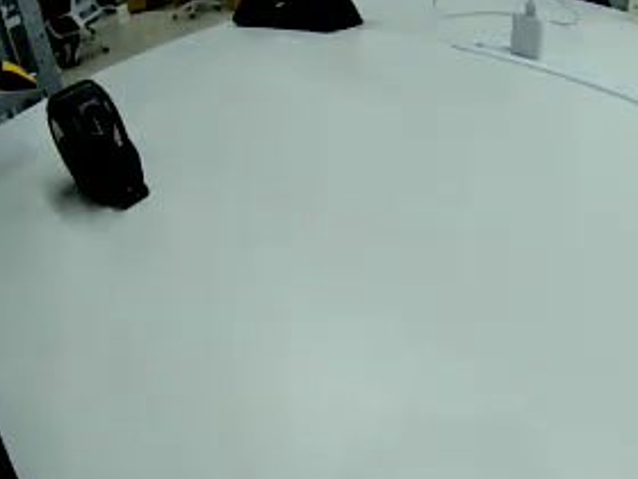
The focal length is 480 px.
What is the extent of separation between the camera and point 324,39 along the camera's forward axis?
57.9cm

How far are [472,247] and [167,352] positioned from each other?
0.169 m

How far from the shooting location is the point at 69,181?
380 mm

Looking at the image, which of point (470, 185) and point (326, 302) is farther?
point (470, 185)

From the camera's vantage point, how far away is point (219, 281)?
0.257m

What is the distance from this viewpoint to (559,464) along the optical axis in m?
0.157

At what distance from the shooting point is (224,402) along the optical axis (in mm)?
198

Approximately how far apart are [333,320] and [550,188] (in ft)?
0.578

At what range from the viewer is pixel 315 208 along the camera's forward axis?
29.8cm

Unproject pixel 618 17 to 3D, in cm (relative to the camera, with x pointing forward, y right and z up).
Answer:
(67.9, 52.7, 41.2)

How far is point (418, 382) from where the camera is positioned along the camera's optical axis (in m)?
0.195

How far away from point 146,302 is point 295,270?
8.4cm

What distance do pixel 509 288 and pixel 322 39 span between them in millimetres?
456

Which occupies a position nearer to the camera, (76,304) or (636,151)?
(76,304)

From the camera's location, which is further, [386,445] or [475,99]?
[475,99]

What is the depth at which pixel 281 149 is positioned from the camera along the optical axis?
1.183 feet

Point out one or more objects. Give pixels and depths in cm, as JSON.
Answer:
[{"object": "tape measure", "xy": [96, 140], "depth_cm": 32.0}]

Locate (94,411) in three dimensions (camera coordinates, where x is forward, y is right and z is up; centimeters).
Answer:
(19.9, -10.6, -7.9)
